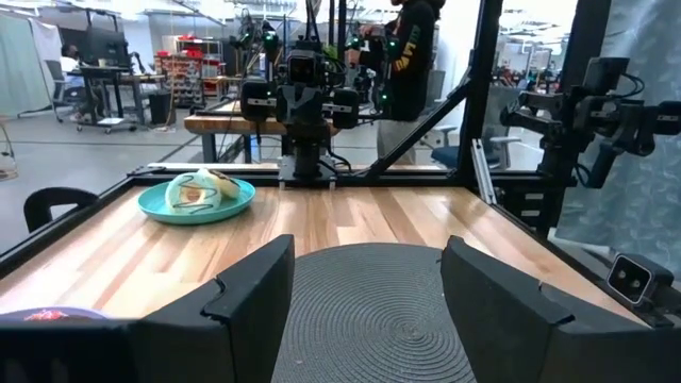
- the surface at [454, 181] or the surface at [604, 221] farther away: The surface at [604, 221]
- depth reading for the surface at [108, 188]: 0.65 m
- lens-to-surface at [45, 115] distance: 5.17 m
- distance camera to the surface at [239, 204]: 0.59 m
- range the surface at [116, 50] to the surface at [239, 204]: 4.89 m
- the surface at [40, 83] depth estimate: 4.31 m
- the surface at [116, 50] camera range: 4.26 m
